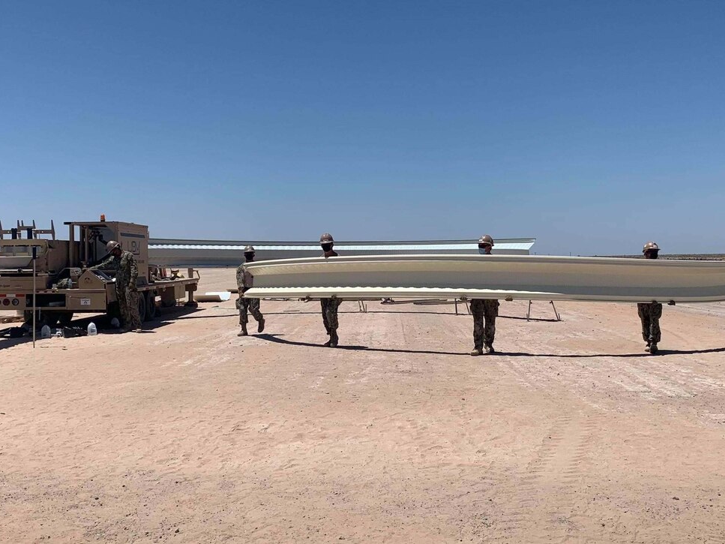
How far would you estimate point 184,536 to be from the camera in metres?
3.58

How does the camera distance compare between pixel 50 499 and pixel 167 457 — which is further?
pixel 167 457

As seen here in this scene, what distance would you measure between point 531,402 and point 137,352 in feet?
23.3

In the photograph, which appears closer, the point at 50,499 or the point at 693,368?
the point at 50,499

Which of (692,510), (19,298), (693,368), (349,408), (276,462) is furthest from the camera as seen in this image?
(19,298)

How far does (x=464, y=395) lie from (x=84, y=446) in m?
3.97

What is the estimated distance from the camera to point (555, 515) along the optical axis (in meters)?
3.67

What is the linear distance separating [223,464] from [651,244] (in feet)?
27.2

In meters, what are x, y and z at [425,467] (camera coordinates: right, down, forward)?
(0.50, 1.55, 4.59)

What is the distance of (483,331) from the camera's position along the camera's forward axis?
9.57 m

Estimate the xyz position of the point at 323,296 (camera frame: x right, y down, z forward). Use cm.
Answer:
(-68, 42, 1022)

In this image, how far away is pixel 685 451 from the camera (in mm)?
4733

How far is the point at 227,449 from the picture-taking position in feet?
16.7

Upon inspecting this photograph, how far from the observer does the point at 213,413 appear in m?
6.18

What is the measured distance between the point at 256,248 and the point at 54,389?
3156cm

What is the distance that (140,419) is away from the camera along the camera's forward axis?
19.9ft

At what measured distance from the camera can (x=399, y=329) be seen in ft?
43.7

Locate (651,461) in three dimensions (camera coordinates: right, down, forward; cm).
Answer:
(230, 151, 454)

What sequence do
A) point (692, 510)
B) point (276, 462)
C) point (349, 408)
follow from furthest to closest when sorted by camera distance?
1. point (349, 408)
2. point (276, 462)
3. point (692, 510)

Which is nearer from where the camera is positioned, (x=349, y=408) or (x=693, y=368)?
(x=349, y=408)

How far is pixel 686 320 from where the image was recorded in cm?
1523

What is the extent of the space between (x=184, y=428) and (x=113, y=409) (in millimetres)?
1258

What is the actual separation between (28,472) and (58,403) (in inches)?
89.0
